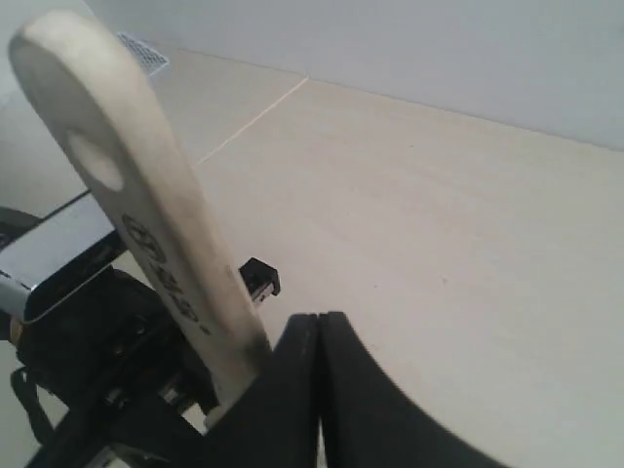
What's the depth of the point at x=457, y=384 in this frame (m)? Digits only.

0.354

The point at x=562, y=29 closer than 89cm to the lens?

Yes.

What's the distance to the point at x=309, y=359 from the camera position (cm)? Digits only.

9.4

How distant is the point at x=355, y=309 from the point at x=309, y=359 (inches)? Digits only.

13.8

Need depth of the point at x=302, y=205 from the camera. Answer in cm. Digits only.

57.8

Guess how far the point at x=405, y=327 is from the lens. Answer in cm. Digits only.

40.5

